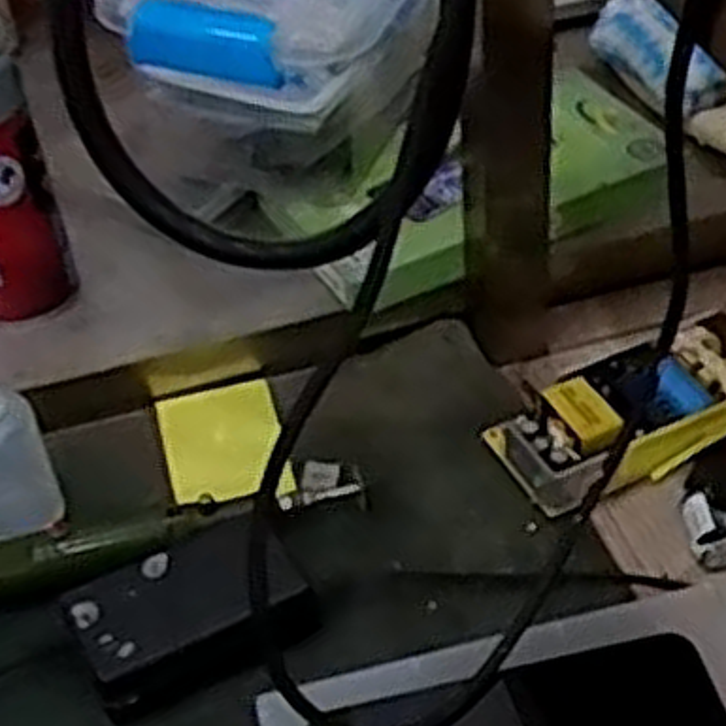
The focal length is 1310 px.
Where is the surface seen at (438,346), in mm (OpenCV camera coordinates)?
(36, -8, 616)

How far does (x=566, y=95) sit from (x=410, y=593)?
0.951 feet

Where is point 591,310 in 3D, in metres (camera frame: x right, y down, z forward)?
(0.112, -0.026, 0.642)

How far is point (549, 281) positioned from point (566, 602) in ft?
0.569

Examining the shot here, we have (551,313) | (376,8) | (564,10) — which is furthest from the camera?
(564,10)

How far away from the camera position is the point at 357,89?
0.607m

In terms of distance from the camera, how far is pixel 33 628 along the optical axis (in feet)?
1.708

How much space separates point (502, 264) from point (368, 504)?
0.132 metres

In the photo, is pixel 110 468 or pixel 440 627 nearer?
pixel 440 627

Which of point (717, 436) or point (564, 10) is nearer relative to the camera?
point (717, 436)

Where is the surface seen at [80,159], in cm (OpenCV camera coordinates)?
(-13.8, -9.9, 66.9)

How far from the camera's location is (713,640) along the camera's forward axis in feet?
1.523

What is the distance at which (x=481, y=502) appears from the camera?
558 millimetres

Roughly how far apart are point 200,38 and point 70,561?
0.236 metres

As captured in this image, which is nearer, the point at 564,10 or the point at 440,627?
the point at 440,627

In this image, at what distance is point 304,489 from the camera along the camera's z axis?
554 mm

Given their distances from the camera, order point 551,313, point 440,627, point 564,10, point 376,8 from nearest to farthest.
1. point 440,627
2. point 376,8
3. point 551,313
4. point 564,10

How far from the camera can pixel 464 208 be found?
1.993ft

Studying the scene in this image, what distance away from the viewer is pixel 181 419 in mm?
609

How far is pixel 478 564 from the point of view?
1.769ft

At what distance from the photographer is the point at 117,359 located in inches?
23.59

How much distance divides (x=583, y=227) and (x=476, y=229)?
0.060 metres

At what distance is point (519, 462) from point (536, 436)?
0.014 metres
